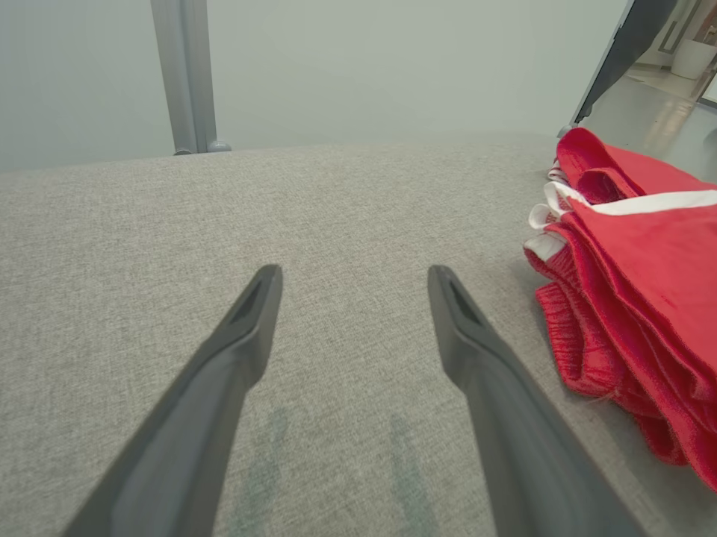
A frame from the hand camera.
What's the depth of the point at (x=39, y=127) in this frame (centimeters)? approx. 44.4 centimeters
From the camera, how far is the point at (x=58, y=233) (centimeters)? approx. 19.1 centimeters
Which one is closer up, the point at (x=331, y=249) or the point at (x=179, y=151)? the point at (x=331, y=249)
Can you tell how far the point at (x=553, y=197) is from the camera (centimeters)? approx. 21.5 centimeters
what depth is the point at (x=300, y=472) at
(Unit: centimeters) approx. 12.6 centimeters
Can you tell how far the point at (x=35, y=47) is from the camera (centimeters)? approx. 39.3 centimeters
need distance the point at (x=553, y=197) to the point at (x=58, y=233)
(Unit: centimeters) approx. 28.0 centimeters
